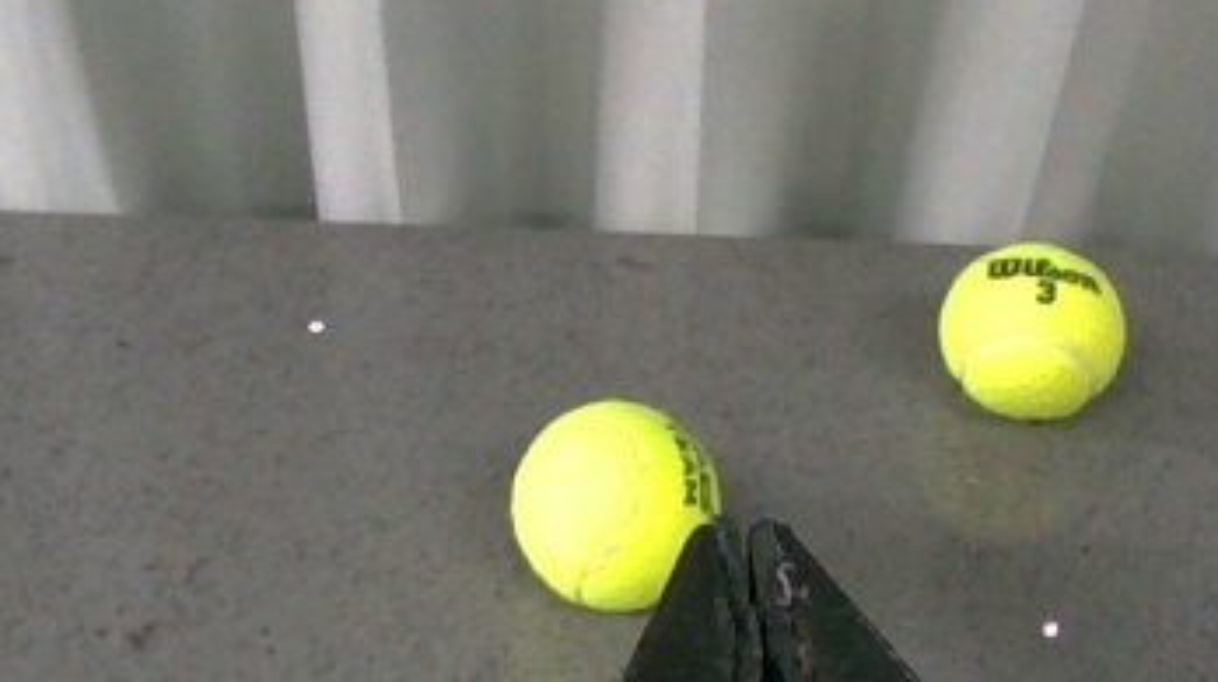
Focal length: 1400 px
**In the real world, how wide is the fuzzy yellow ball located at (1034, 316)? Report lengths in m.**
0.069 m

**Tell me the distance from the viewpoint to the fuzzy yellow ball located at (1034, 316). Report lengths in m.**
0.521 m

